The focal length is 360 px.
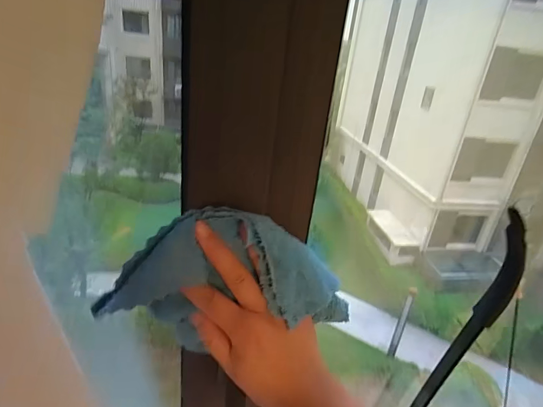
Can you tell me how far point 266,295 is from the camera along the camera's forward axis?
0.31 m

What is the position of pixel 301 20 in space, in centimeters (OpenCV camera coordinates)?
(2.1, -12.8, 25.2)

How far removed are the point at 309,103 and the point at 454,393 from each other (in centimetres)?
183.4

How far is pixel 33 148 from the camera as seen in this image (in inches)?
8.25

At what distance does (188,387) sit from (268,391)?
14.2 cm

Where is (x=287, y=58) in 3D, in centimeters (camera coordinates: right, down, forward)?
(1.2, -10.5, 26.1)

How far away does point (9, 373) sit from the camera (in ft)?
0.83

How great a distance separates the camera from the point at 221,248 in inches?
11.82

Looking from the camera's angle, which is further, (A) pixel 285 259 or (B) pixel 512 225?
(B) pixel 512 225

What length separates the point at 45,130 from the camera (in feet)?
0.69

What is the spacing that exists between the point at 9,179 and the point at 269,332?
21.6 cm

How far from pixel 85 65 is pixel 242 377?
0.26m

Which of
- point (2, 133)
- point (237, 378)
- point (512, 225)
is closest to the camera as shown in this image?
point (2, 133)

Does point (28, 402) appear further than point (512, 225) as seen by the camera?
No

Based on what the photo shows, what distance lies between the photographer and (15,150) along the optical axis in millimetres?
202

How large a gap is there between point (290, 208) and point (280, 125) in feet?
0.24

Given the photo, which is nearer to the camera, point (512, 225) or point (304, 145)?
point (304, 145)

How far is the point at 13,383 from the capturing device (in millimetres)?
255

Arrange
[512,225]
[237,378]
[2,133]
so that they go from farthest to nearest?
[512,225]
[237,378]
[2,133]

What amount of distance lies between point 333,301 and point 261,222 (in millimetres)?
129

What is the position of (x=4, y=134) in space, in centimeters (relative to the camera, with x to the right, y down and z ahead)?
(-14.4, -3.7, 19.3)

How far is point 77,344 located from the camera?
38.0cm

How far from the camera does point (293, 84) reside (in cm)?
27.2
